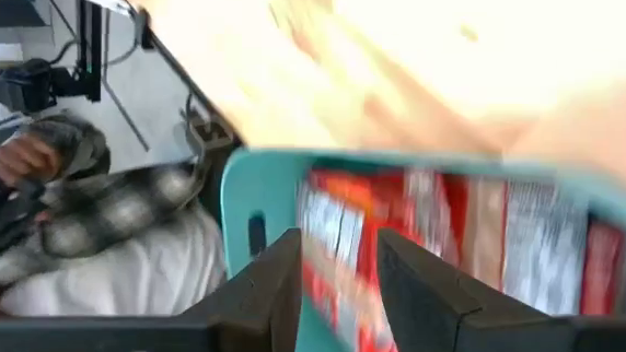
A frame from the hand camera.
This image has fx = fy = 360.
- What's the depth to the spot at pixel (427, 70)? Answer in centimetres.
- 26.8 cm
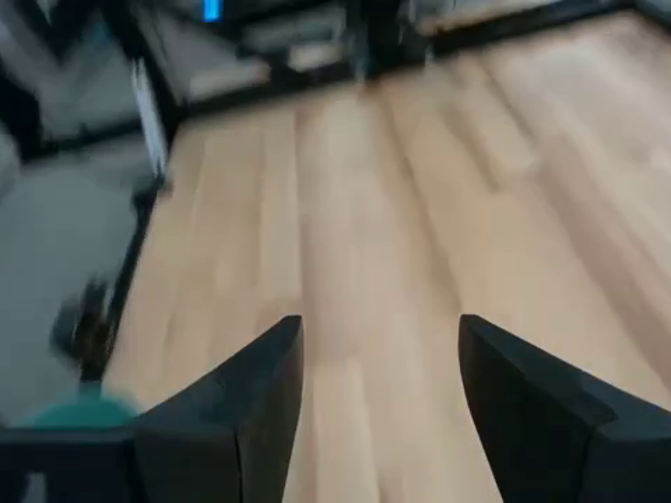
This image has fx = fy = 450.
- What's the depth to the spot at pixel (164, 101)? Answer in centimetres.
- 72.5 cm
